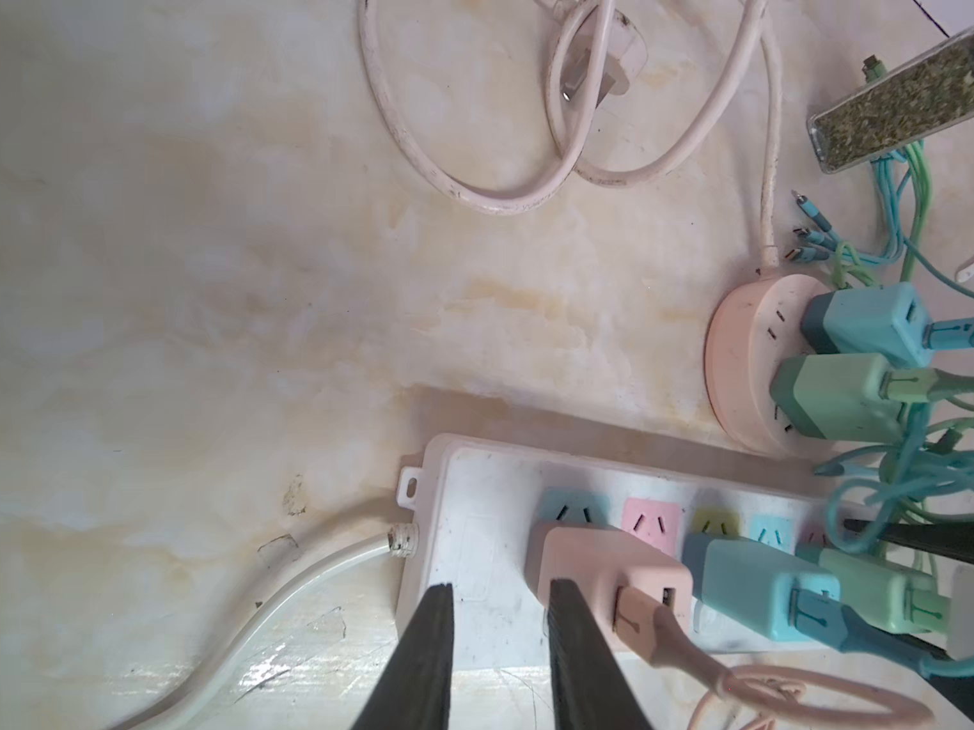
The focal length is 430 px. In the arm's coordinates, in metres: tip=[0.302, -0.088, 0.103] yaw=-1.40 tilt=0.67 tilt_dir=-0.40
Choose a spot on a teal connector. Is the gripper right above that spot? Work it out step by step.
Teal connector: pixel (815, 608)
Spot straight below the gripper: (418, 527)
Gap right in the image ≈ 0.134 m
Gap up in the image ≈ -0.028 m
Image right, in the arm's axes = (cos(yaw), sin(yaw)) = (cos(-1.40), sin(-1.40)) = (0.170, -0.985)
Image up, in the arm's axes = (-sin(yaw), cos(yaw)) = (0.985, 0.170)
Move = gap right × image right + gap up × image up = 0.134 × (0.170, -0.985) + (-0.028) × (0.985, 0.170) = (-0.005, -0.137) m
Target = tip + move = (0.302, -0.088) + (-0.005, -0.137) = (0.297, -0.225) m
Length of the move = √((-0.005)² + (-0.137)²) = 0.137 m
Lined up (within 0.02 m)? 0.137 ≥ 0.02, so no
